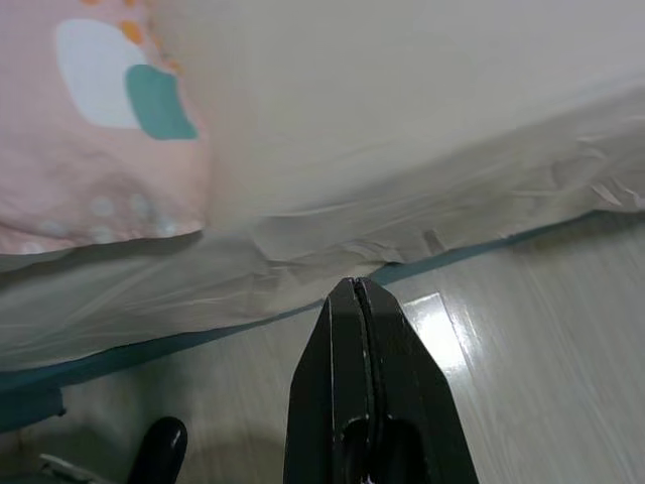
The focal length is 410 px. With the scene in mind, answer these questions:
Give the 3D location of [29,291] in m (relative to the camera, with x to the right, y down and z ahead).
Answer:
(-0.213, 0.040, 0.299)

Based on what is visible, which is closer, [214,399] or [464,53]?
[464,53]

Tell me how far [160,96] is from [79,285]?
159mm

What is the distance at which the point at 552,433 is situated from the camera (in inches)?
26.11

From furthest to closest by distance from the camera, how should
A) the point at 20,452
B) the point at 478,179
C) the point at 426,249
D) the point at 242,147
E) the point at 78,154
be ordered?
the point at 20,452 → the point at 426,249 → the point at 478,179 → the point at 242,147 → the point at 78,154

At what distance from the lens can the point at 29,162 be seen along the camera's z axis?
22.8 cm

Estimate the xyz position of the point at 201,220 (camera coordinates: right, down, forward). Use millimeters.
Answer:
(-87, -12, 294)

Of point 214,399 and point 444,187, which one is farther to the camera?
point 214,399

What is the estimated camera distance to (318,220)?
1.143 feet

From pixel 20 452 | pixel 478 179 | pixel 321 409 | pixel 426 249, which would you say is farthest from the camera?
pixel 20 452

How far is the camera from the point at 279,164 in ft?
1.028

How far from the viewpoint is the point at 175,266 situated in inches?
13.10

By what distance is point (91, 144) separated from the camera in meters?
0.243

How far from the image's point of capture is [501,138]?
1.102 feet

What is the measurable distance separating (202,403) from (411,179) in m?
0.533

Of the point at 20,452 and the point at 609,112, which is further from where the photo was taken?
the point at 20,452

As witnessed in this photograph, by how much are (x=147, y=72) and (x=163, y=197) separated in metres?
0.082

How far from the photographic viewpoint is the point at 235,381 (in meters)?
0.679

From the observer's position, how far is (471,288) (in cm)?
73.3

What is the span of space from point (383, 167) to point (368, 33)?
116 mm

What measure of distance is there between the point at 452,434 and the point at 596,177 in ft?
1.573

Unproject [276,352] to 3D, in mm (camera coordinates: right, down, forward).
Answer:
(-76, 193, 690)

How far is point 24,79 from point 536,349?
2.515 feet
